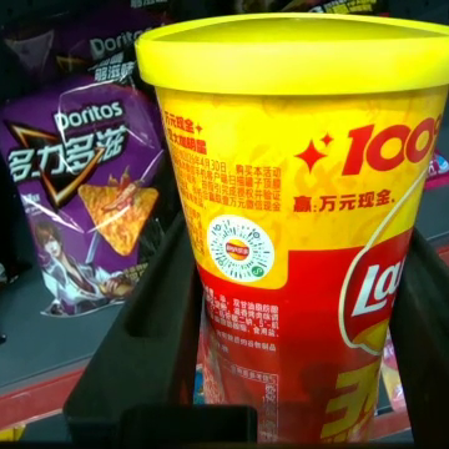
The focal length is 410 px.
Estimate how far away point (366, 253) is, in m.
0.081
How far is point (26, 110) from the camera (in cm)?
39.6
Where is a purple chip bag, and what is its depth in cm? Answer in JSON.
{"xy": [75, 132], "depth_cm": 38.9}
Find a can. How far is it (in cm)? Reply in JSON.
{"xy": [302, 95], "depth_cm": 6.2}
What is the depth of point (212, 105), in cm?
6.6
